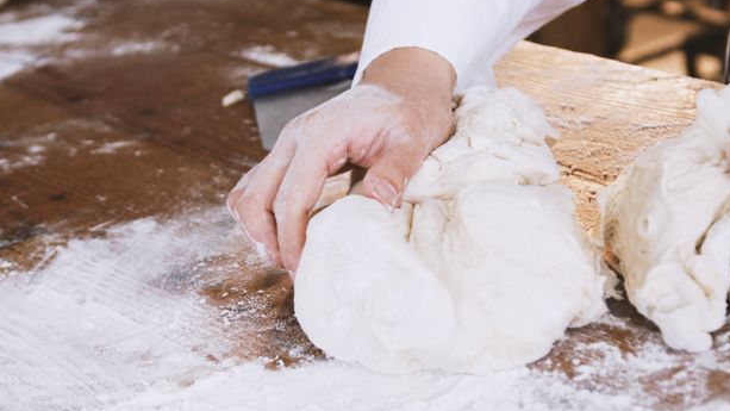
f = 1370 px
[request] Is it the case that the kneaded dough at pixel 723,228 is closer to the camera than the blue handle? Write 1 for yes and 0 for no.
[reply] 1
[request] For the log: distance between the blue handle at pixel 303,75 and the kneaded dough at pixel 723,228? Report lengths in mm. A rough figure will do.
[reply] The straight-line distance between the blue handle at pixel 303,75 and the kneaded dough at pixel 723,228 is 468 mm.
[request] Tell me how far into the scene point 272,99 sits, measured from the camera. Report lengths in mm. A rough figure will do.
[reply] The distance between the lens and point 272,99 is 1143 mm.
